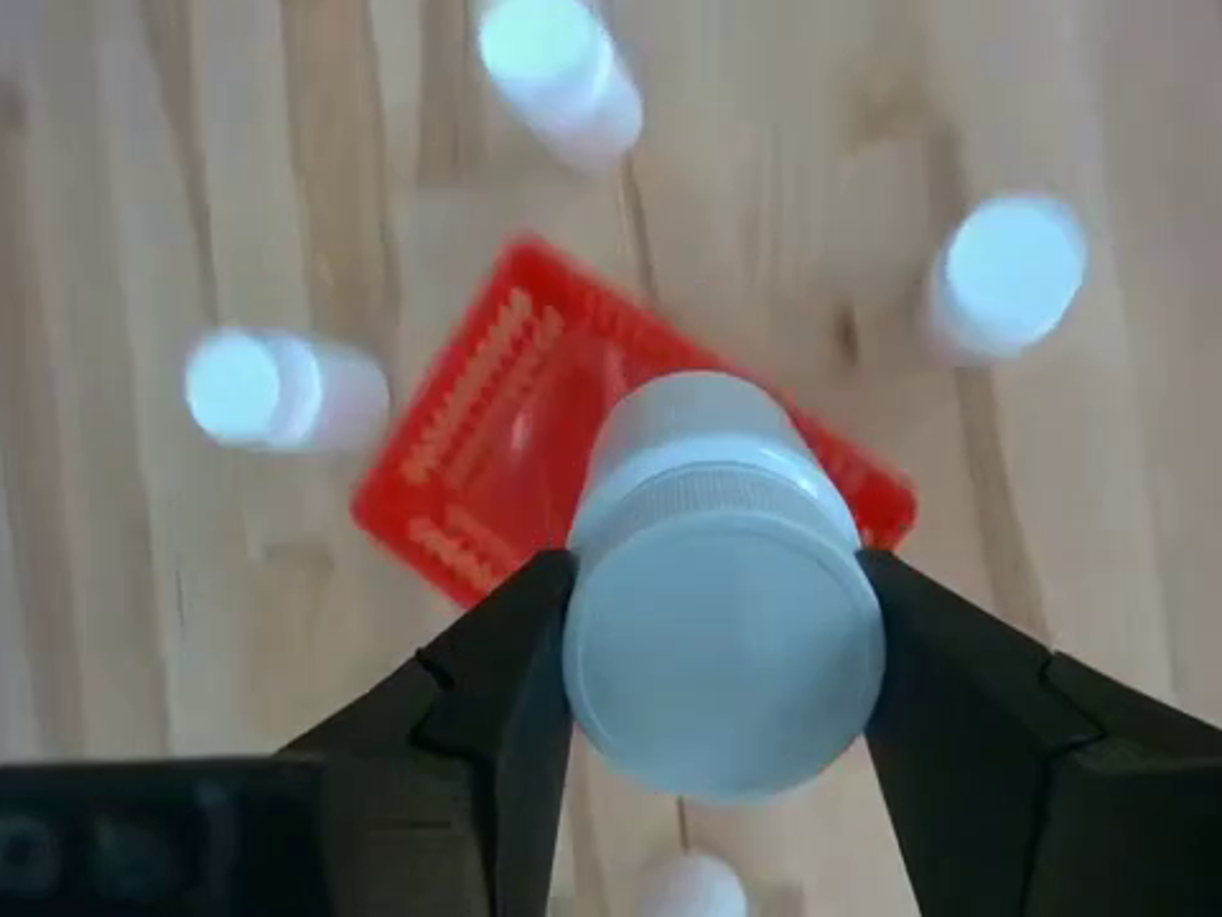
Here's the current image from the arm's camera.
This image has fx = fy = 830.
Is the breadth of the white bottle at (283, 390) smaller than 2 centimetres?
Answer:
No
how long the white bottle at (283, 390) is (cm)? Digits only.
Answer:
7.4
